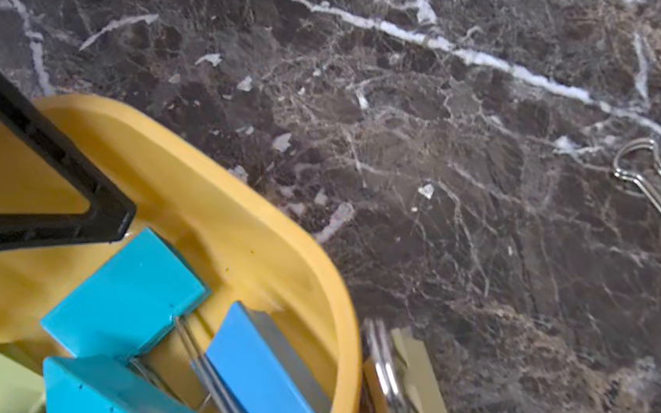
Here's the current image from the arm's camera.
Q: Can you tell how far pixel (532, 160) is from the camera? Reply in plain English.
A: The camera is 22 centimeters from pixel (532, 160).
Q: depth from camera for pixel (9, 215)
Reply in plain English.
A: Around 19 centimeters.
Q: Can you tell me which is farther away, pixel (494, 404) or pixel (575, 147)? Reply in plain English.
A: Farther: pixel (575, 147)
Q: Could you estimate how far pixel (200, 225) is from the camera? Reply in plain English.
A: 22 centimeters from the camera.
